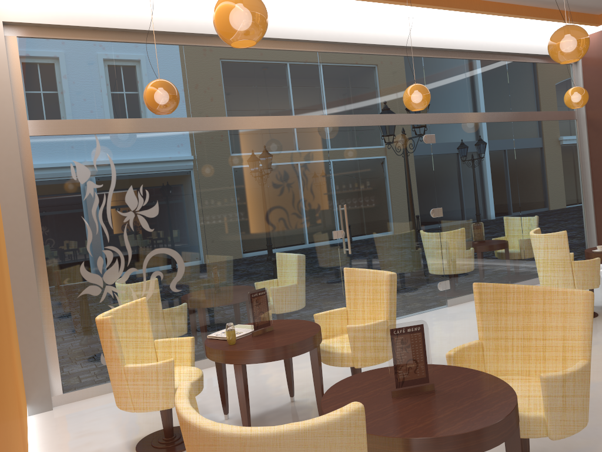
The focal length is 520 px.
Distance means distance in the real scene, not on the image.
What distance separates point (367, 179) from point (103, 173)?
312 cm

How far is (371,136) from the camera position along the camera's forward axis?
6.57m

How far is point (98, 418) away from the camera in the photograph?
4400 mm

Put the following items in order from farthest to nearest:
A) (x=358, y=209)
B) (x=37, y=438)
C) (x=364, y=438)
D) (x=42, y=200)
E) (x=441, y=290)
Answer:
(x=441, y=290)
(x=358, y=209)
(x=42, y=200)
(x=37, y=438)
(x=364, y=438)

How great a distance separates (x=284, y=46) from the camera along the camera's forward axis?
6005mm

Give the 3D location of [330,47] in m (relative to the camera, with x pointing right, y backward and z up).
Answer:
(0.36, -6.30, 2.16)

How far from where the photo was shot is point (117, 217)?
16.8ft

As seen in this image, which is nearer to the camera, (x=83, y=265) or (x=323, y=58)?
(x=83, y=265)

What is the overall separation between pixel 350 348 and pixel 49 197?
309 cm

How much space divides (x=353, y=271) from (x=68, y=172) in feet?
9.24

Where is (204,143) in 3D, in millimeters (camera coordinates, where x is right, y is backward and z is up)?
(-1023, -5546, 872)

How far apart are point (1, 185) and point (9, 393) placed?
2.79 metres

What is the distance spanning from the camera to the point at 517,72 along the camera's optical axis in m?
7.88

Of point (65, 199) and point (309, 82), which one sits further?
point (309, 82)

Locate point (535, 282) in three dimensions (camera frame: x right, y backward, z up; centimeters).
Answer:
(358, -798, -87)

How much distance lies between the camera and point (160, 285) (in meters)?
5.30

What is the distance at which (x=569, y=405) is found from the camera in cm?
250

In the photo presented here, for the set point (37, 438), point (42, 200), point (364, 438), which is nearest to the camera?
point (364, 438)

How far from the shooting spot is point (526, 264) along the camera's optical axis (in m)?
7.91

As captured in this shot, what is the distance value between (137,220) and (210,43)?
2.05 metres

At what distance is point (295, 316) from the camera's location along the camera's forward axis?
6026 millimetres

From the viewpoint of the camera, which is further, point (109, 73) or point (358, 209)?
point (358, 209)

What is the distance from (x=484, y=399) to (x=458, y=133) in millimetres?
5615
